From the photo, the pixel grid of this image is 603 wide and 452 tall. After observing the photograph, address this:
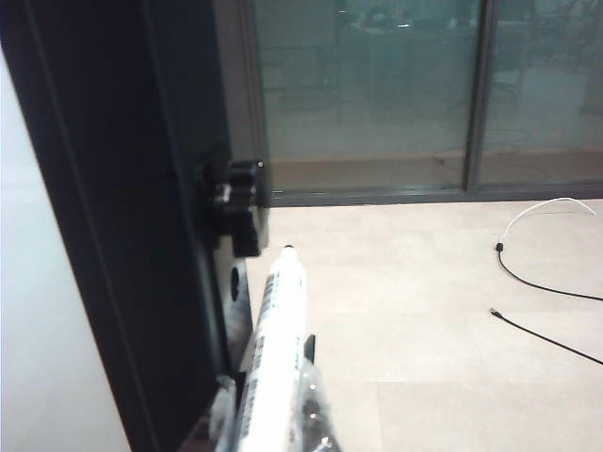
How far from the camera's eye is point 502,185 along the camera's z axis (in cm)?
216.7

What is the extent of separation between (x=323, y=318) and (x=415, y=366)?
13.29 inches

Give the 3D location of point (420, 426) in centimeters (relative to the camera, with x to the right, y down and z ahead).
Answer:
(27.5, 48.7, 104.1)

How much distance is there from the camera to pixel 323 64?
193.9cm

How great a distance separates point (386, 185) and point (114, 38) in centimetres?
218.7

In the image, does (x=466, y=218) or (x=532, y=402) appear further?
(x=466, y=218)

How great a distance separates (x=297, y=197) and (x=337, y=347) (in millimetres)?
1053

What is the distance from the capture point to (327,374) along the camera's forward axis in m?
1.207

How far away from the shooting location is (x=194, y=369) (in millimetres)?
98

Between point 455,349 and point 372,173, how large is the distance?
1.109 m

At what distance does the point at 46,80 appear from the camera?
0.232ft

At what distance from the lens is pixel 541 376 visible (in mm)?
1161

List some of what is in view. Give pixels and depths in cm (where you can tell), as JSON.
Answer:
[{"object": "black knob", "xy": [240, 202], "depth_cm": 9.1}, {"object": "black cable", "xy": [546, 289]}]

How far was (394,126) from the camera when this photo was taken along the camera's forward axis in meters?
2.062

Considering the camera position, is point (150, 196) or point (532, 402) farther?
point (532, 402)

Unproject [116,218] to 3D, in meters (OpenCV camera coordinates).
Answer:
(-0.036, -0.001, 0.082)

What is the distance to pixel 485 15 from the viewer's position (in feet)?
5.916

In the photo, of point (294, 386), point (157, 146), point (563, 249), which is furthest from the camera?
point (563, 249)
